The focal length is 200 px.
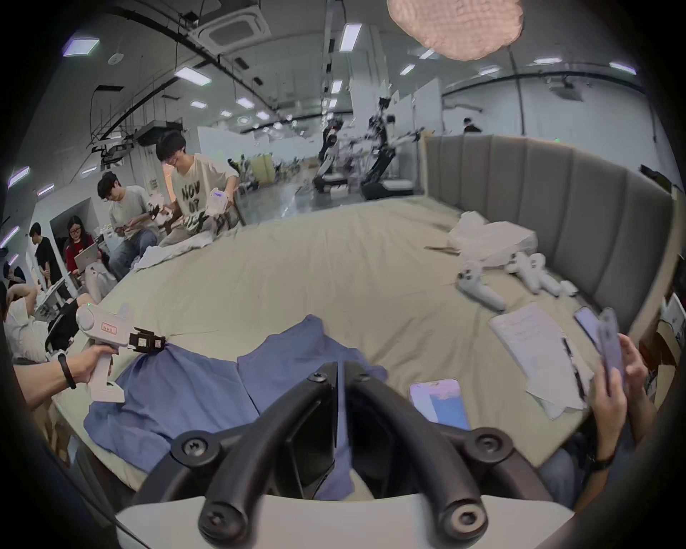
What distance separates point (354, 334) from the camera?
0.354 metres

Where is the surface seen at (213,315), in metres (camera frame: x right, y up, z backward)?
(-0.325, -0.101, -0.434)

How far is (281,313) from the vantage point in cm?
42.0

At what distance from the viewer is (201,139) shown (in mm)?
4602

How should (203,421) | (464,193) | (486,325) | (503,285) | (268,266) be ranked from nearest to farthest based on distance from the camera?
1. (203,421)
2. (486,325)
3. (503,285)
4. (268,266)
5. (464,193)

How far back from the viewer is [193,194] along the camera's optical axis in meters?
1.077

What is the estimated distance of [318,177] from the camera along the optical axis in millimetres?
3833

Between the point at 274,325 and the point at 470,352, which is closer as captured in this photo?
the point at 470,352

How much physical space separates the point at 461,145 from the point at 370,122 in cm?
221.1

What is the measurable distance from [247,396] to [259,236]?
730 mm

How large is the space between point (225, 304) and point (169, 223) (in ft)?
4.395

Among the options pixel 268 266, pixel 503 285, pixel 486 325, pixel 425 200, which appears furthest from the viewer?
pixel 425 200

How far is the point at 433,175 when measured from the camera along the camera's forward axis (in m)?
0.921

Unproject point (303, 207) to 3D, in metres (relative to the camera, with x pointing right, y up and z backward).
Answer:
(-0.677, 1.138, -3.257)

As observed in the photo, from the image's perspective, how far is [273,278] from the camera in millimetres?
542

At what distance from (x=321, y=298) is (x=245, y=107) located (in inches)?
320.75

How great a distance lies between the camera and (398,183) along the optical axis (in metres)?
2.410

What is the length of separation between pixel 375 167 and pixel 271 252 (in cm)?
232.5

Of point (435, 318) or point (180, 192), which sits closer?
point (435, 318)

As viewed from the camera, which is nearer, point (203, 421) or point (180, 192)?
point (203, 421)

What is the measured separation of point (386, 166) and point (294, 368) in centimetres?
271.4

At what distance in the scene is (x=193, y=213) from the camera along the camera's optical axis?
114.8cm

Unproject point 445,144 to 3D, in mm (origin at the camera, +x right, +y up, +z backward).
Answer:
(467, 599, -734)
